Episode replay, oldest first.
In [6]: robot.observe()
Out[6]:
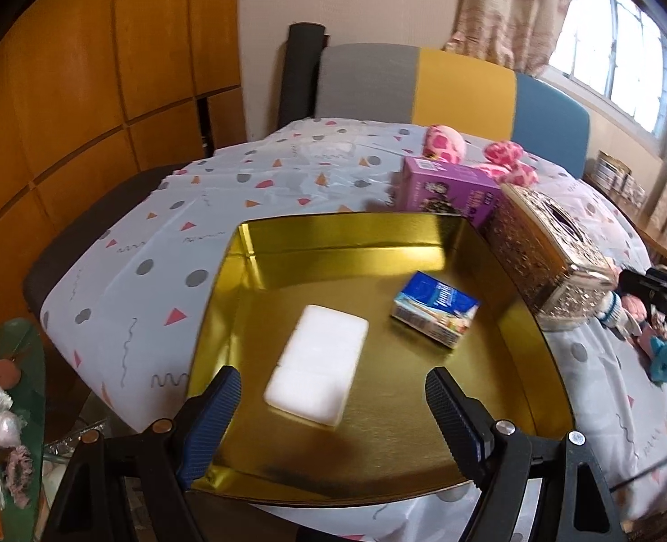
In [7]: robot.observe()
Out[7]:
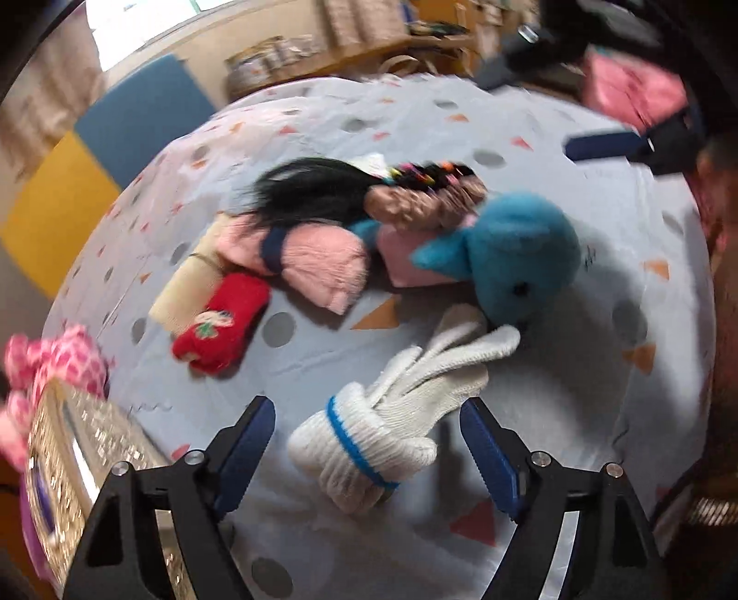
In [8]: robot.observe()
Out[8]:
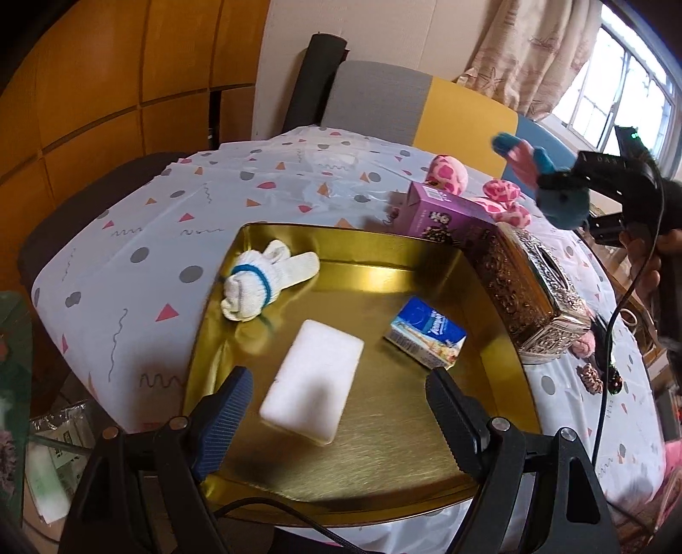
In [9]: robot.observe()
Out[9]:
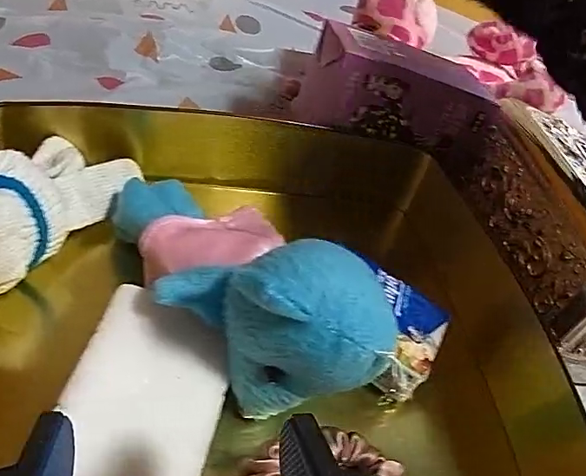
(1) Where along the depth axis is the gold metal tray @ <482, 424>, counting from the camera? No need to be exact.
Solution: 0.25 metres
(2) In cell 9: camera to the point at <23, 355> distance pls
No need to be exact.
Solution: 0.20 metres
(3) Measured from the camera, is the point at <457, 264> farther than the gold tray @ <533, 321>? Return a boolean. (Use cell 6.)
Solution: true
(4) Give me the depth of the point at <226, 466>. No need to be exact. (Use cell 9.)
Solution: 0.20 metres
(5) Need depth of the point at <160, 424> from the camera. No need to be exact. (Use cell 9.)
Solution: 0.18 metres
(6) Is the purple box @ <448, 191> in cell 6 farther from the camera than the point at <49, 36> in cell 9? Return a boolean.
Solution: false
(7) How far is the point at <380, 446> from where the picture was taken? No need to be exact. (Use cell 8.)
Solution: 0.19 metres
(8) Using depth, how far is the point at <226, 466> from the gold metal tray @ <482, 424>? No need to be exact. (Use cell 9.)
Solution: 0.14 metres
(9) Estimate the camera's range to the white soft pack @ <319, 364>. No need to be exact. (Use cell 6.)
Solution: 0.20 metres
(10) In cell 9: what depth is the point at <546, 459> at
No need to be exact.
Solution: 0.22 metres
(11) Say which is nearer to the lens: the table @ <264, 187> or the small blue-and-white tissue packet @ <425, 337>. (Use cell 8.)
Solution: the small blue-and-white tissue packet
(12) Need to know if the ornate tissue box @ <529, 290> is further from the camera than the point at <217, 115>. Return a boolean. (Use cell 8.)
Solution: false
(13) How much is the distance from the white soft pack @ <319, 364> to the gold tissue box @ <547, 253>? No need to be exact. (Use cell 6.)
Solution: 0.24 metres
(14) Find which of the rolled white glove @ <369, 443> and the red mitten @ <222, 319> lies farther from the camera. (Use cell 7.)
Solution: the red mitten
